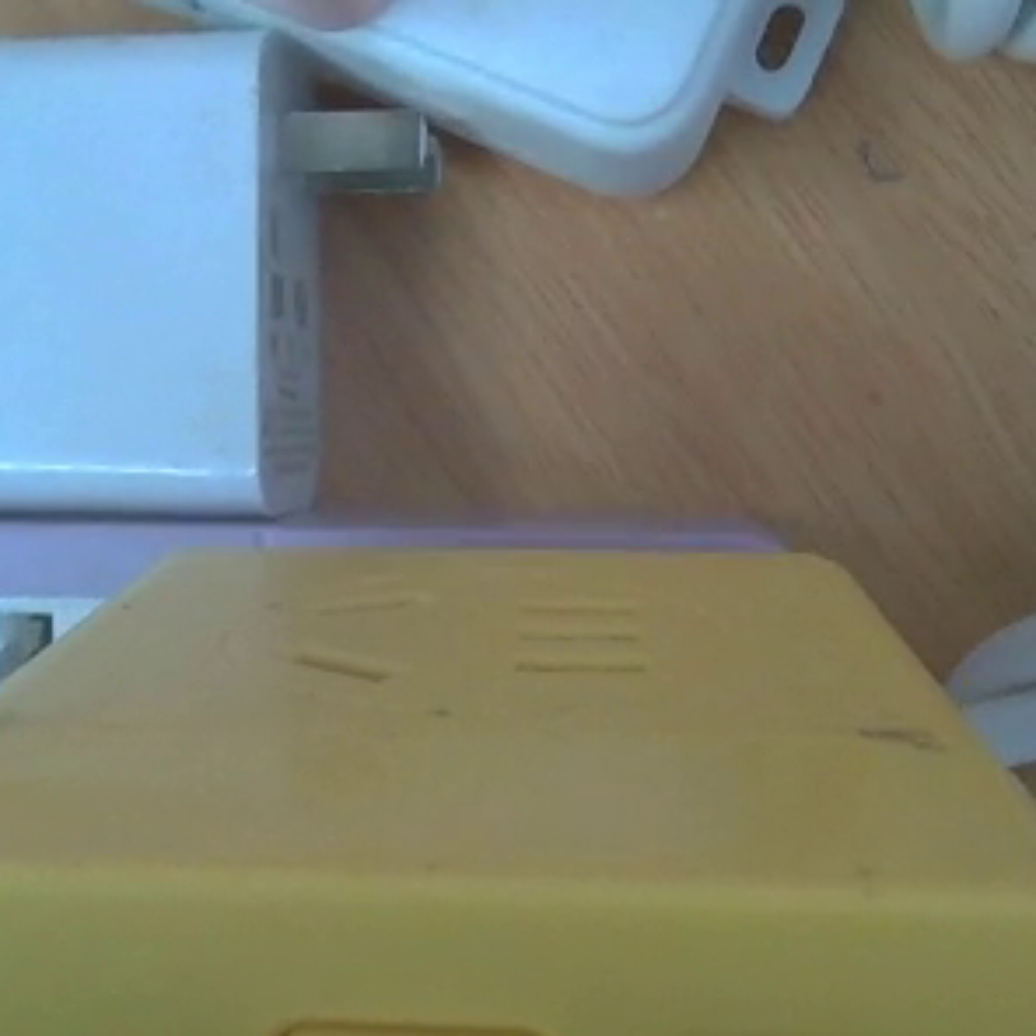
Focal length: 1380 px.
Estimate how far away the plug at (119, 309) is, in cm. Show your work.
Physical size ≈ 4.7 cm
Opposite edges: (119, 40), (119, 512)
Size in the image = 512 - 40 = 472 px
Depth = focal length · physical size / size in the image = 1380 · 4.7 / 472 = 13.7 cm
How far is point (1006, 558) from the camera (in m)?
0.156
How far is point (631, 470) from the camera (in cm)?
16.1
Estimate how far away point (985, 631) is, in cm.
15.7
